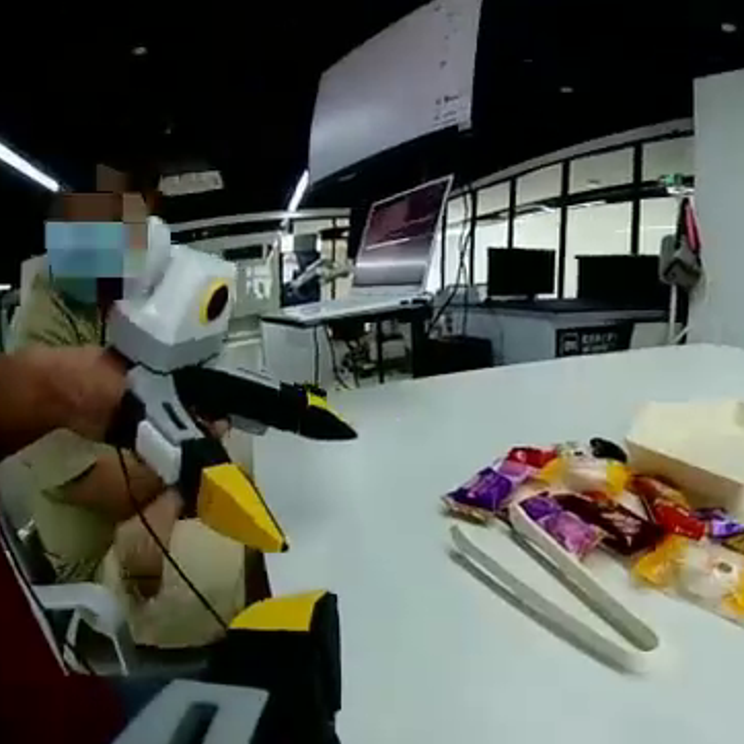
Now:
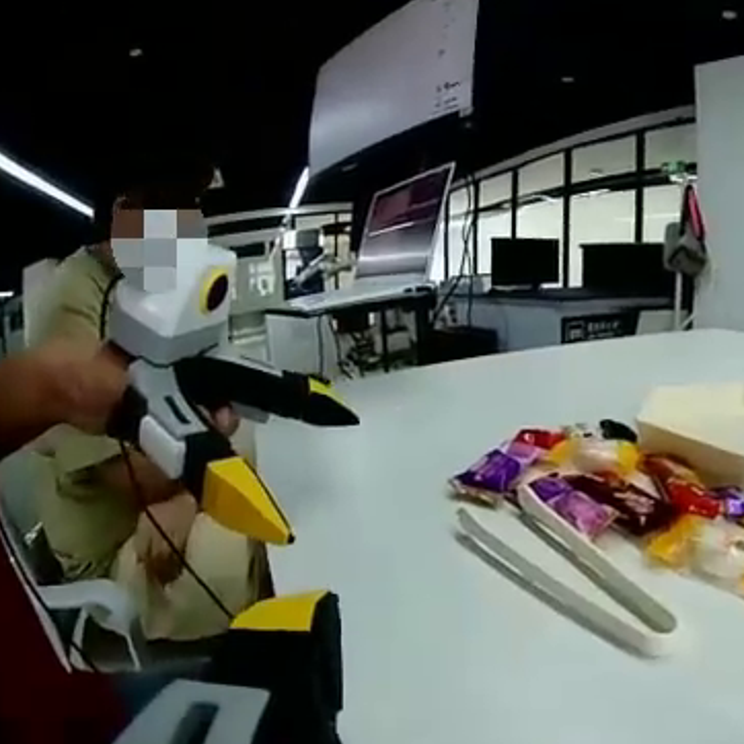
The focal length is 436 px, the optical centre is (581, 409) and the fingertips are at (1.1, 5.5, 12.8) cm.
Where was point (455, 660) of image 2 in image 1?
[447, 674]
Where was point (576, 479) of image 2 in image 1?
[566, 499]
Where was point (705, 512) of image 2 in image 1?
[691, 534]
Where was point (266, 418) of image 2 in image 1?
[263, 430]
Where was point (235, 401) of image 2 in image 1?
[233, 414]
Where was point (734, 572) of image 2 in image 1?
[716, 592]
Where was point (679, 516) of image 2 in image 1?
[665, 537]
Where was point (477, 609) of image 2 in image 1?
[469, 625]
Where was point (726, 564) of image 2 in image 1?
[709, 584]
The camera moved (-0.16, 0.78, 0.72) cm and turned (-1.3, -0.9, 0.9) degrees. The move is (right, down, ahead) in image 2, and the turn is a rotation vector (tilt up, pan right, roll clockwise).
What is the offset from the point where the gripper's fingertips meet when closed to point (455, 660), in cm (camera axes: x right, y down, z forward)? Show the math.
Same point in image 1: (447, 674)
Lens distortion: too large to triangulate
Depth: about 15.5 cm
Right of the camera: about -5.2 cm
Down from the camera: about 10.5 cm
From the fingertips = (right, down, depth) - fingertips = (-5.2, 10.5, 15.5) - (1.1, 5.5, 12.8) = (-6.3, 5.0, 2.7) cm
Between the fingers? no
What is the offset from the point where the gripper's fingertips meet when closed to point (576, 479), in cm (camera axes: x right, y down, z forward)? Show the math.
Same point in image 1: (566, 499)
Lens distortion: small
Corrected for the turn = (566, 499) rotated by (1.3, 0.9, -0.9) degrees = (574, 489)
Disparity in y = 489 - 479 = 10 px
Pixels from centre = 489 - 409 = 80 px
Depth = (focal length * move down - pixels from centre * move ahead) / disparity = (436 * 0.78 - 80 * 0.72) / 10 = (340.08 - 57.6) / 10 = 282.48 / 10 = 28.2 cm
Right of the camera = (x - centre x) * depth / focal length = (576 - 581) * 28.2 / 436 = -0.3 cm
Down from the camera = (y - centre y) * depth / focal length = (479 - 409) * 28.2 / 436 = 4.5 cm
From the fingertips = (right, down, depth) - fingertips = (-0.3, 4.5, 28.2) - (1.1, 5.5, 12.8) = (-1.4, -1.0, 15.4) cm
Between the fingers? no
